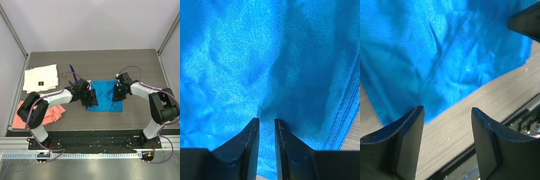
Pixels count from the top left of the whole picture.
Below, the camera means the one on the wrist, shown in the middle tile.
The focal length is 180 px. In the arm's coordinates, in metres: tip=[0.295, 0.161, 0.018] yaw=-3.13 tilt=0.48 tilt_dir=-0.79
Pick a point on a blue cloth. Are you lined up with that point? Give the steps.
Blue cloth: pixel (266, 123)
Where the gripper would land: (268, 120)
Gap right in the picture ≈ -0.002 m
Gap up in the picture ≈ -0.004 m
Picture right, in the arm's axes = (cos(yaw), sin(yaw)) = (cos(-3.13), sin(-3.13)) = (-1.000, -0.012)
Picture up, in the arm's axes = (-sin(yaw), cos(yaw)) = (0.012, -1.000)
Move = gap right × picture right + gap up × picture up = -0.002 × (-1.000, -0.012) + (-0.004) × (0.012, -1.000) = (0.002, 0.004) m
Target = tip + move = (0.295, 0.161) + (0.002, 0.004) = (0.297, 0.165) m
Distance to move = √(0.002² + 0.004²) = 0.004 m
Lined up (within 0.02 m)? 0.004 < 0.02, so yes
